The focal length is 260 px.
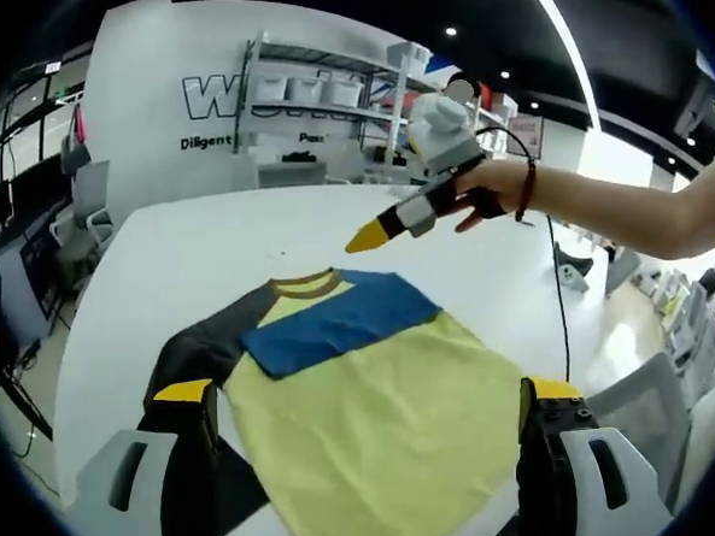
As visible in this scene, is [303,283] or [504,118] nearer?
[303,283]

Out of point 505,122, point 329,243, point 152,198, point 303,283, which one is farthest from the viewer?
point 505,122

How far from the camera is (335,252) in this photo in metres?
0.567

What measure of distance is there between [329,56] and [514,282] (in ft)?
8.168

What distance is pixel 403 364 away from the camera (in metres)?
0.311

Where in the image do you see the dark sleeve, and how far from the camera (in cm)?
[210,342], 28.6 cm

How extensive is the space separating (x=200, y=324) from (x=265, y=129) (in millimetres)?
2540

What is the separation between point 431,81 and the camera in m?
2.242

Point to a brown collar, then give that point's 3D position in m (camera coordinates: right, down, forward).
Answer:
(303, 283), at (-0.095, 0.027, 0.440)

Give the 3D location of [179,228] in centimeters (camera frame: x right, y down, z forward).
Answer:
(-50.7, -11.3, 59.2)

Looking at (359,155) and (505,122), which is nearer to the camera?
(359,155)

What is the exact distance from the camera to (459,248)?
683 millimetres

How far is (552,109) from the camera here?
3453mm

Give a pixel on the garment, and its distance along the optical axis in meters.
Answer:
(361, 426), 0.228 meters

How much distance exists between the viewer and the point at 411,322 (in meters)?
0.386

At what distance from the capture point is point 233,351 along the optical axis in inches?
11.20

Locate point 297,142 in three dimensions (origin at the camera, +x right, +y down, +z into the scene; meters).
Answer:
(-0.667, -1.366, 2.508)

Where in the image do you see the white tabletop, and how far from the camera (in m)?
(192,258), 0.470 m

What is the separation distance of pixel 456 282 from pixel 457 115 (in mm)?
375

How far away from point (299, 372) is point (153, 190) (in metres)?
2.566

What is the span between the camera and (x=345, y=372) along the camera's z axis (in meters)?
0.290
